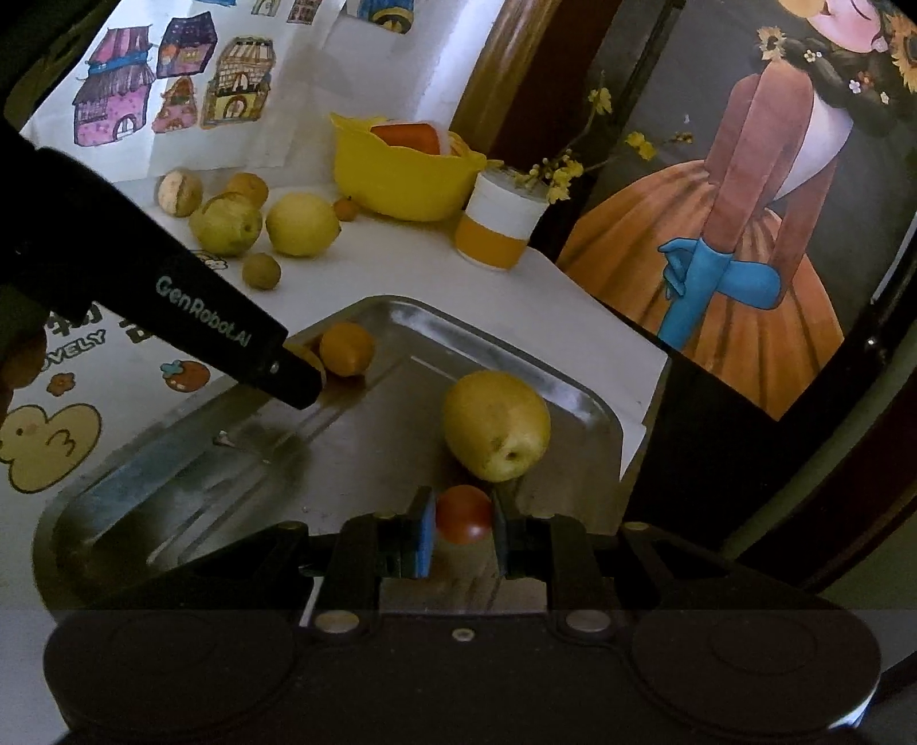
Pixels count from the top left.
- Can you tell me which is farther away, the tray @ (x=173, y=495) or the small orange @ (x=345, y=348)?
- My answer is the small orange.
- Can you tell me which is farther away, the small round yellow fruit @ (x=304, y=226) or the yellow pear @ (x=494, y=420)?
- My answer is the small round yellow fruit.
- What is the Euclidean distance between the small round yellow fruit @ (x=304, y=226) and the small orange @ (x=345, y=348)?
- Around 14.5 cm.
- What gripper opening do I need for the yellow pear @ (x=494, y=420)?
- Best guess: 5.4 cm.
